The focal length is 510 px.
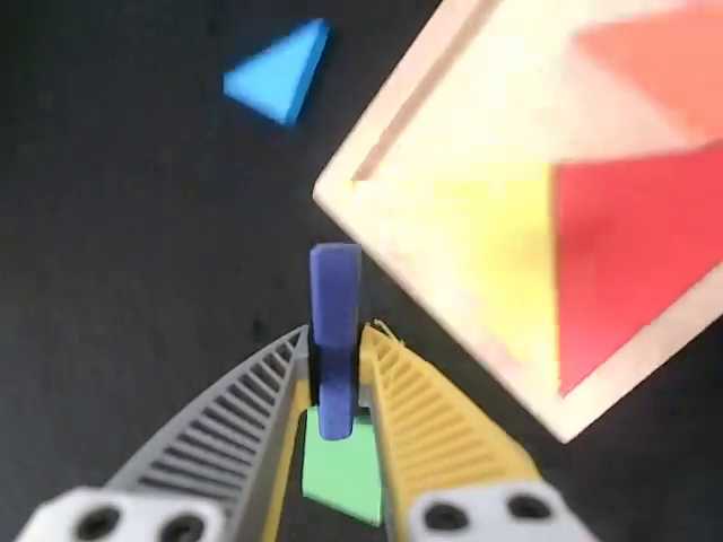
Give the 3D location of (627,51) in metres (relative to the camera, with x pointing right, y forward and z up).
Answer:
(0.080, 0.149, 0.062)

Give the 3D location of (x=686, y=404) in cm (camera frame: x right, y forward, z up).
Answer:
(9.8, 14.9, -4.1)

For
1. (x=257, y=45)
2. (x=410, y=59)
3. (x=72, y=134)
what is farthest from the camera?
(x=72, y=134)

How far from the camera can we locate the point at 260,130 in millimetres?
212

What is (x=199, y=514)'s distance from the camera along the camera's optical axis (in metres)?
0.071

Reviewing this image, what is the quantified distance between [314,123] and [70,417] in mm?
213

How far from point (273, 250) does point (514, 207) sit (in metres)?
0.098

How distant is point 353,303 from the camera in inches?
4.54

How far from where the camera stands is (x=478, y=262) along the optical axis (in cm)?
17.3

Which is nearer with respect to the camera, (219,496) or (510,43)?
(219,496)

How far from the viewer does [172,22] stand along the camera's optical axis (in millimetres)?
230

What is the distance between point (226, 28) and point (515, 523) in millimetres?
211

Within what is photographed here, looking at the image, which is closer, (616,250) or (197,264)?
(616,250)

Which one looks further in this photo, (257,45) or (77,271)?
(77,271)

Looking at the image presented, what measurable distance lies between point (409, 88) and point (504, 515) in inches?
5.67

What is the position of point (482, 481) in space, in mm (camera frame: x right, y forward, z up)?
(21, 81, -34)

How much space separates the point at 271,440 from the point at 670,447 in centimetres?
12.6

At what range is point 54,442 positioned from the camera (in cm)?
29.0

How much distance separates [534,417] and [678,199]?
0.079 meters

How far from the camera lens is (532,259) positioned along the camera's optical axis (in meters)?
0.164

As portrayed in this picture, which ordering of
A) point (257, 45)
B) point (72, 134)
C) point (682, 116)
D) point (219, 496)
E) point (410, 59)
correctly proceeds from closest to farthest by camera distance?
point (219, 496) → point (682, 116) → point (410, 59) → point (257, 45) → point (72, 134)

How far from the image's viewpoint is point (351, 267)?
0.110 metres

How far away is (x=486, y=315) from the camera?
17.1 cm
